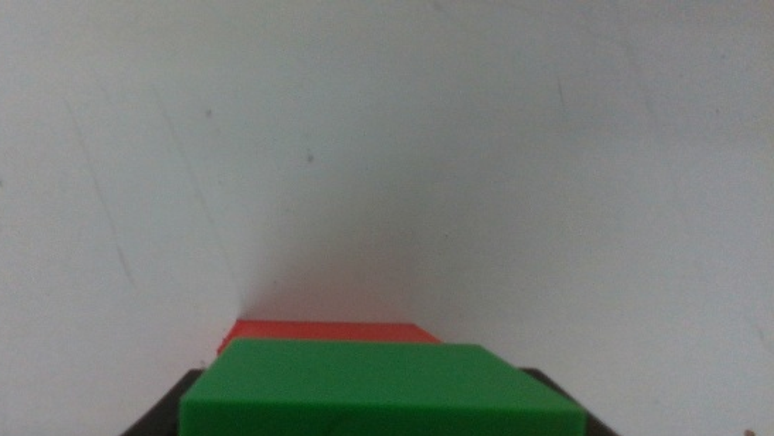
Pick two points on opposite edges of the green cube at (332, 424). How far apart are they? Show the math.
True span ≈ 5.8 cm
Endpoints: (180, 424), (585, 424)
Apparent span = 585 - 180 = 405 px
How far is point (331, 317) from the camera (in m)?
0.17
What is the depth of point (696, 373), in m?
0.18
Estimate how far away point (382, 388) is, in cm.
9.5
